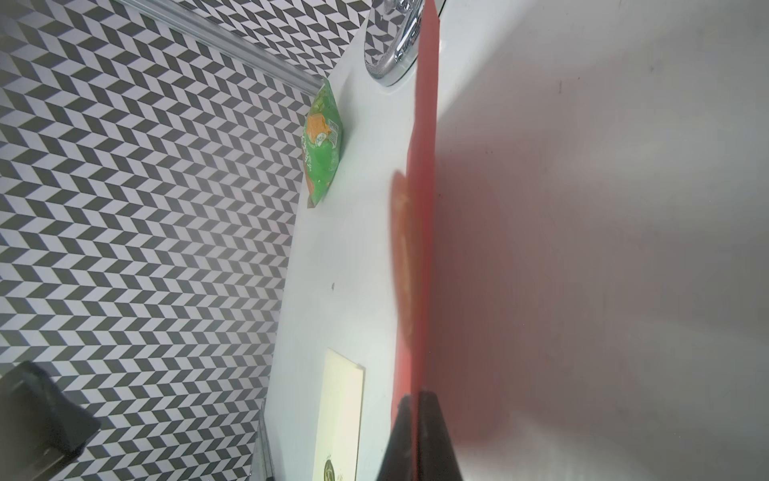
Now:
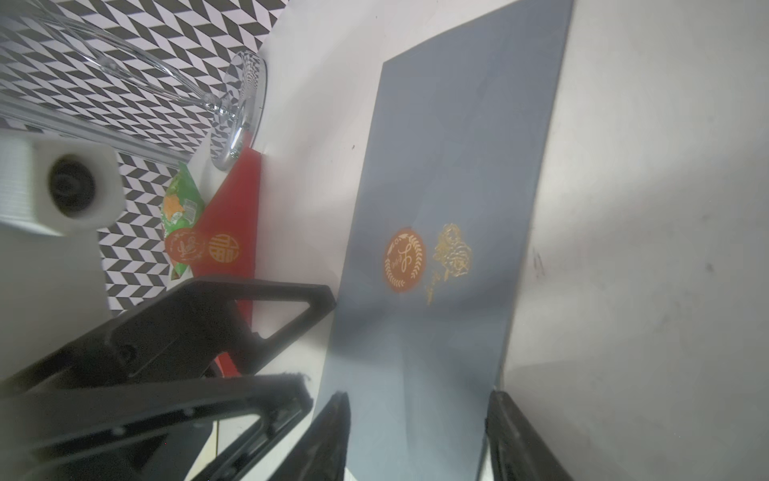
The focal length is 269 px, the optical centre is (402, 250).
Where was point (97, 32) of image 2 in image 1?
out of view
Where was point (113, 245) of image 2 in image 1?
[256, 168]
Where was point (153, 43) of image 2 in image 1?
out of view
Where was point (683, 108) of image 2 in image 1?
out of view
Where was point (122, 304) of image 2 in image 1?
[261, 224]
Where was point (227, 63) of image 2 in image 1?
out of view
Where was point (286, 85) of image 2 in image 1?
out of view
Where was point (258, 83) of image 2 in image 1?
out of view
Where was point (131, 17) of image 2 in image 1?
out of view
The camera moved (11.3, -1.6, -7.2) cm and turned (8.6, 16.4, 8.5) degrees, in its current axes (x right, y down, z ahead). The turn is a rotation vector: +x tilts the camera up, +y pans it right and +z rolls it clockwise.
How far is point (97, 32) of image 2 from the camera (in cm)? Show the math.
Same point in image 1: out of view, so can't triangulate
Estimated depth ~ 36.9 cm
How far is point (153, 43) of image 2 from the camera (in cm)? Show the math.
Same point in image 1: out of view, so can't triangulate
Estimated depth ~ 38.5 cm
